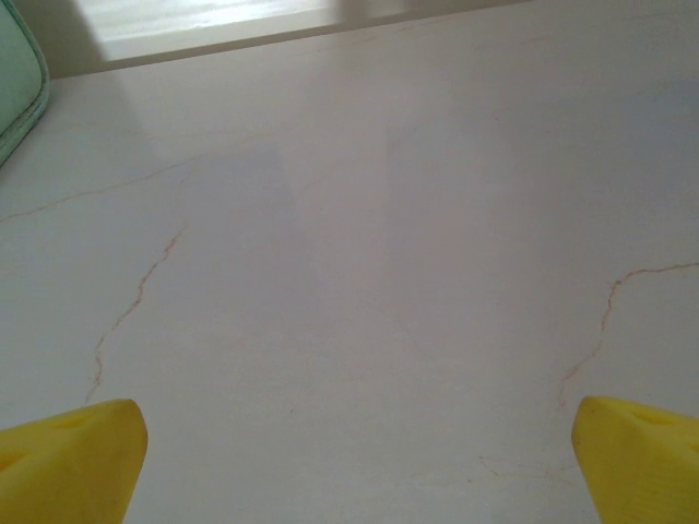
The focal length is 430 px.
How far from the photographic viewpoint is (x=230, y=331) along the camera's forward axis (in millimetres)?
183

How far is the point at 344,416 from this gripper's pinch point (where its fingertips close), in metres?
0.07

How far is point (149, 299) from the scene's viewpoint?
0.20 metres

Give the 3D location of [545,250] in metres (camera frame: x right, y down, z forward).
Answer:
(0.088, -0.005, 0.193)

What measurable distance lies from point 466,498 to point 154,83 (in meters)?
0.36

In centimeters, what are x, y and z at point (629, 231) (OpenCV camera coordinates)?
(12.8, -1.3, 19.5)

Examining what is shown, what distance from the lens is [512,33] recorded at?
33.4 cm

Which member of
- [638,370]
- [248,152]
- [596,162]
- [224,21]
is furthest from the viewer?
[224,21]

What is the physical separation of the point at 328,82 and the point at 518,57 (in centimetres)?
13.9

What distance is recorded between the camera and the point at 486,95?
281 millimetres

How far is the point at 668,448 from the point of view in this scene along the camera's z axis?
0.07 m

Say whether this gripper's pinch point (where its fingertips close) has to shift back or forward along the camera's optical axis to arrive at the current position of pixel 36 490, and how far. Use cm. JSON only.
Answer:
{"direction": "back", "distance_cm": 2.8}

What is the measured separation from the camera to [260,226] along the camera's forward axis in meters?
0.22

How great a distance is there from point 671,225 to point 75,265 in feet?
0.95

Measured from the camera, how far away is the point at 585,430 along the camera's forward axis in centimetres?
8.9

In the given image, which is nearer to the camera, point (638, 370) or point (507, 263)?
point (638, 370)

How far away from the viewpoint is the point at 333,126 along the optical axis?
276mm

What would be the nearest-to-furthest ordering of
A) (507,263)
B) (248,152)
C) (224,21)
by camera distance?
(507,263), (248,152), (224,21)

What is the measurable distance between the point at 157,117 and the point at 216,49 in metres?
0.13

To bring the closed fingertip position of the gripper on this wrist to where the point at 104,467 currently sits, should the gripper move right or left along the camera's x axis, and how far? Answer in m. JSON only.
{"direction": "left", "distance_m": 0.049}

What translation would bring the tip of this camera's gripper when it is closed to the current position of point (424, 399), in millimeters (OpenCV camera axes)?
(25, 15, 62)

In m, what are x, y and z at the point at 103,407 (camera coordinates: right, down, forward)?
(-0.050, 0.029, 0.086)

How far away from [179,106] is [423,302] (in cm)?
24.3

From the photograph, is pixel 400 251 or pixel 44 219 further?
pixel 44 219

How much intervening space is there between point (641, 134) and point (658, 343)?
5.40 inches

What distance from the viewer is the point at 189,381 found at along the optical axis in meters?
0.17

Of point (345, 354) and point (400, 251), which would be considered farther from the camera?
point (400, 251)
